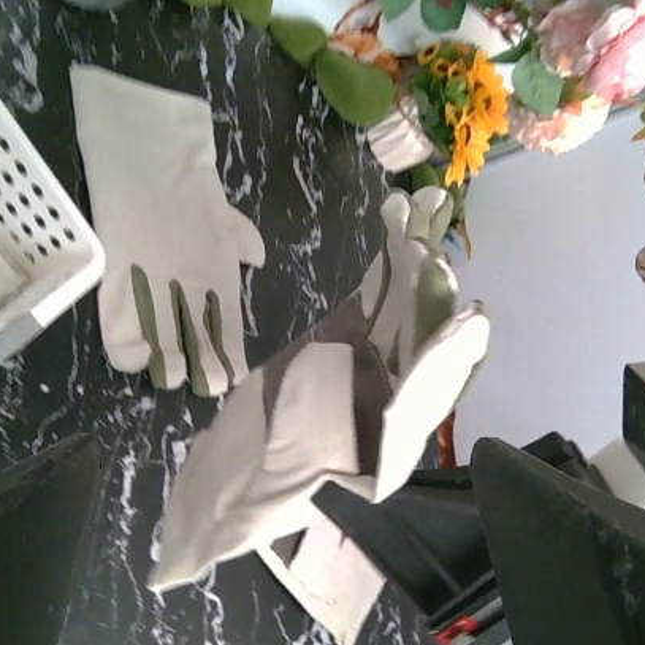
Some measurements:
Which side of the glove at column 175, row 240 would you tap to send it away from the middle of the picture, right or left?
Right.
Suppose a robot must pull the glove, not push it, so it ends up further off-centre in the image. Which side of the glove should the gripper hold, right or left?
Left.
